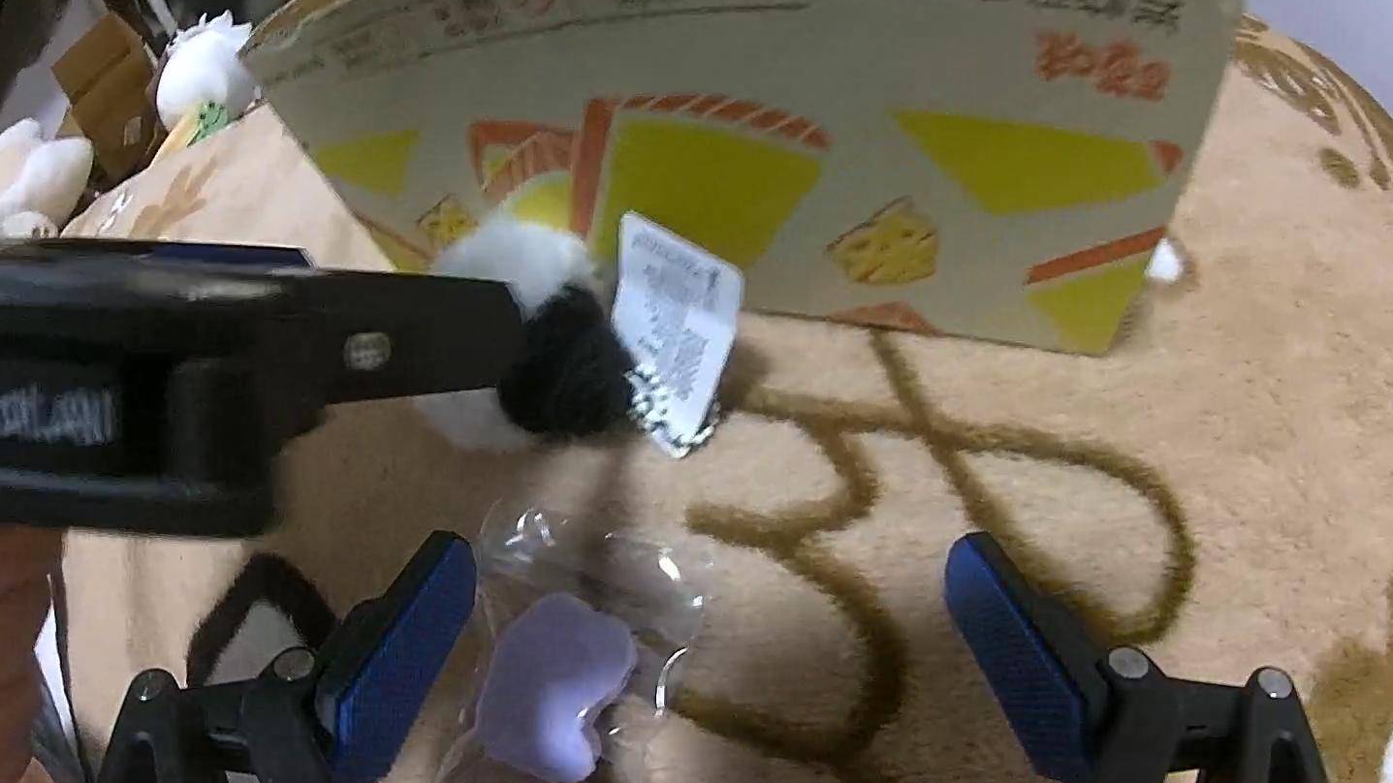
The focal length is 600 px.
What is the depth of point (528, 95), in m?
0.113
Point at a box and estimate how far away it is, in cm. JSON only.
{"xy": [936, 113], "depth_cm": 9.2}
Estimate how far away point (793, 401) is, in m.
0.146
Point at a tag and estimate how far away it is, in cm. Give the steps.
Location: (678, 297)
Edges: (663, 449), (683, 239)
Size in the image = sqrt((683 - 663)**2 + (449 - 239)**2) = 211 px
Real size ~ 5.1 cm
Depth = focal length * real size / size in the image = 600 * 5.1 / 211 = 14.5 cm
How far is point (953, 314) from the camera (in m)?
0.137
